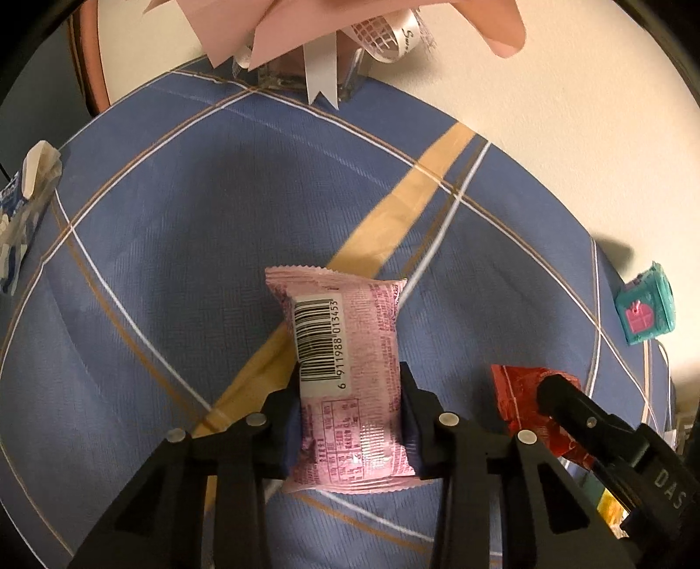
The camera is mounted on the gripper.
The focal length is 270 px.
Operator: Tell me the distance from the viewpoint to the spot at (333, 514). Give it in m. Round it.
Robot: 0.10 meters.
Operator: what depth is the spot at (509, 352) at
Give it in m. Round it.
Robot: That's 0.15 meters.
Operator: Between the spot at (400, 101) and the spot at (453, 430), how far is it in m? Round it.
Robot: Somewhere around 0.33 meters.
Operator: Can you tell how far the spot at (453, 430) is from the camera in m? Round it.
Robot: 0.07 meters or so.
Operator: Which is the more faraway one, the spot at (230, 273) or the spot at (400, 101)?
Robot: the spot at (400, 101)
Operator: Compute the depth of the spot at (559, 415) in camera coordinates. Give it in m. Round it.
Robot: The depth is 0.09 meters.
